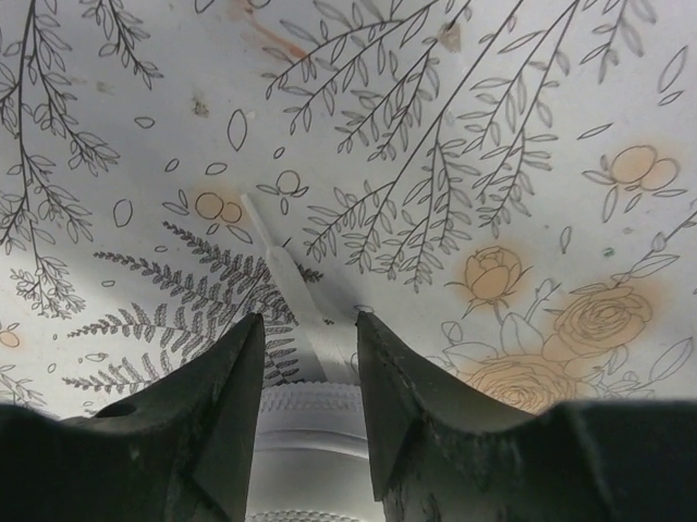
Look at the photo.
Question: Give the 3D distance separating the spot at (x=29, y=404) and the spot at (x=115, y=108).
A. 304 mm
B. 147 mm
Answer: B.

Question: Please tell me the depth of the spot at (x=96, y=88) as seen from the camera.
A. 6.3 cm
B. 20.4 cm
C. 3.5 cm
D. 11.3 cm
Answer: D.

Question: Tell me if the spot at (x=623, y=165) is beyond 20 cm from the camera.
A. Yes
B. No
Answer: B.

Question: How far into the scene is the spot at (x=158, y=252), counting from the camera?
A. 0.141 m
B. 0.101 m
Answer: A.

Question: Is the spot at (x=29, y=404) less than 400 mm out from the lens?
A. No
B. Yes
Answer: B.

